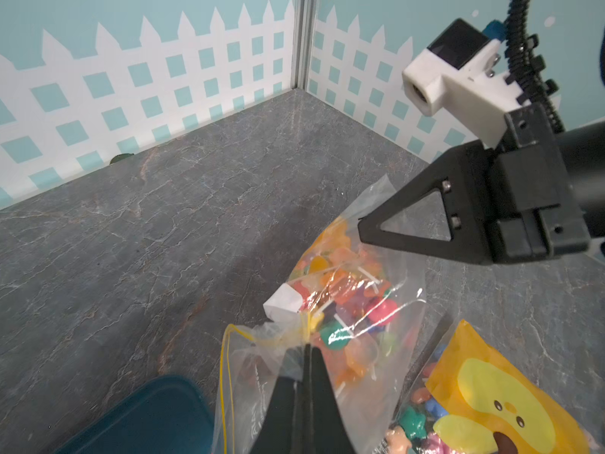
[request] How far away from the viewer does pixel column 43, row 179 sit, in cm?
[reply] 37.6
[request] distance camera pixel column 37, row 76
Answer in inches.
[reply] 12.4
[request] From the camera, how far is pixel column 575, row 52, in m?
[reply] 0.333
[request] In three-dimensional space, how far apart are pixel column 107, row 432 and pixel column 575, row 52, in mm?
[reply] 656
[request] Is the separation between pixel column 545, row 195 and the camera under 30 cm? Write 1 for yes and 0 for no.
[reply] 1
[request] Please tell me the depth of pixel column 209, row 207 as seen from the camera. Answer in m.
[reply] 0.369
